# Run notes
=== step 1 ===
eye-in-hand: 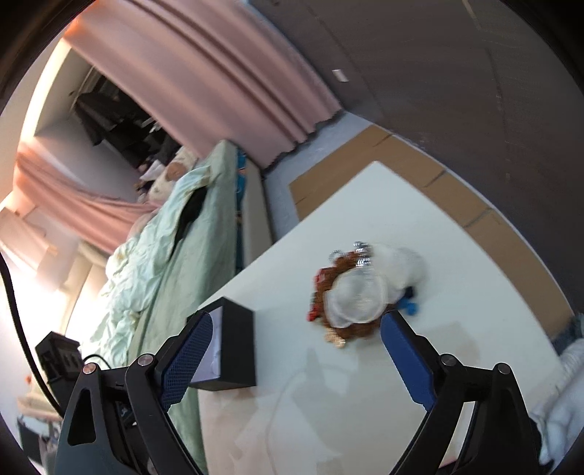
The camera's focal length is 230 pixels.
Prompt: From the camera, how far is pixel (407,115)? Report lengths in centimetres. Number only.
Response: 70.3

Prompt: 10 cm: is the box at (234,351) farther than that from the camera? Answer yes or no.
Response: Yes.

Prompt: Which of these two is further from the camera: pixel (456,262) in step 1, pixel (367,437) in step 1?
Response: pixel (456,262) in step 1

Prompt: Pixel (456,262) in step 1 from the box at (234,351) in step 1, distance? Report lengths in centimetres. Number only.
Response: 26.4

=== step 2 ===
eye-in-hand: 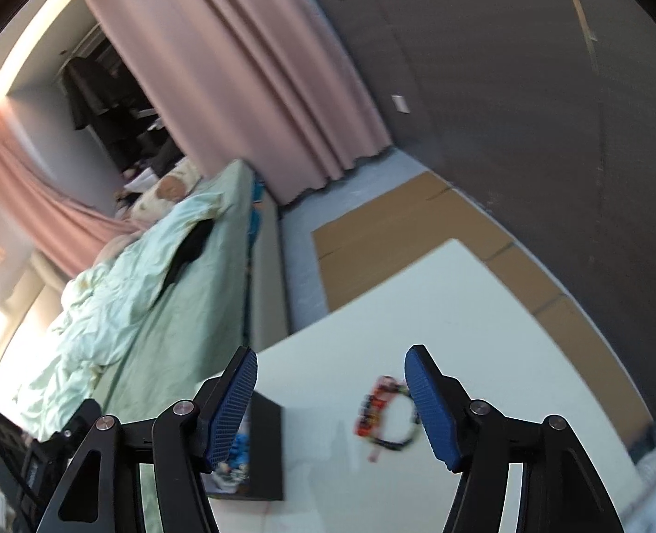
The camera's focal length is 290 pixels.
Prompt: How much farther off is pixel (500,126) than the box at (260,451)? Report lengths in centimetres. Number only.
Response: 34.3

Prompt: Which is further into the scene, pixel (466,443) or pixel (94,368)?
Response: pixel (94,368)

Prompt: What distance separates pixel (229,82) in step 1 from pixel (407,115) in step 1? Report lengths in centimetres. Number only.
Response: 110.9

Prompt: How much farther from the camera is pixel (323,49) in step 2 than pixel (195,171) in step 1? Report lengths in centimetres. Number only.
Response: 33.2

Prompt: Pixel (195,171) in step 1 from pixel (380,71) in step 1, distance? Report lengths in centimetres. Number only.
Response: 84.9

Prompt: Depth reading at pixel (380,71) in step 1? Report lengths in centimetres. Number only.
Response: 59.6

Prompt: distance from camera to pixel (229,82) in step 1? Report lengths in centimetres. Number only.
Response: 110.3

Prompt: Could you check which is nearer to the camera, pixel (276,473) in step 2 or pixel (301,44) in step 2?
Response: pixel (276,473) in step 2

